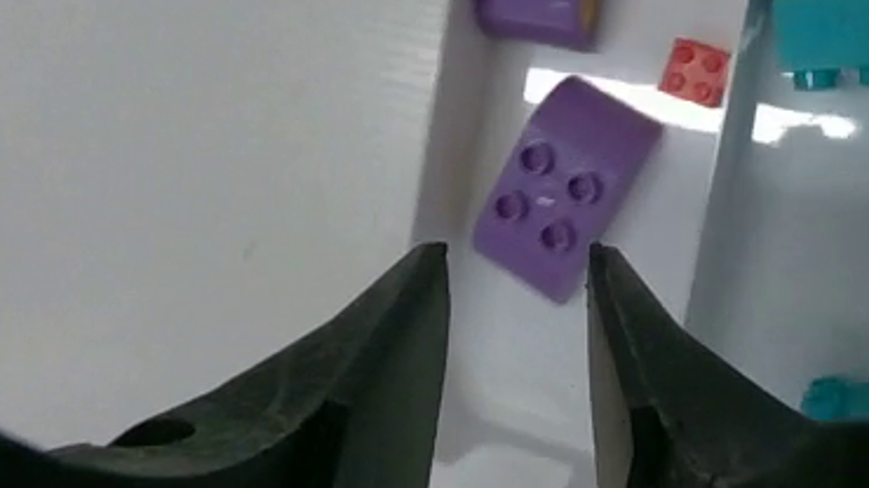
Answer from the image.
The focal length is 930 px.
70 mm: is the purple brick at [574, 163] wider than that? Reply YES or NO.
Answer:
NO
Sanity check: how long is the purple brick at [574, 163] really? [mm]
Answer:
about 59 mm
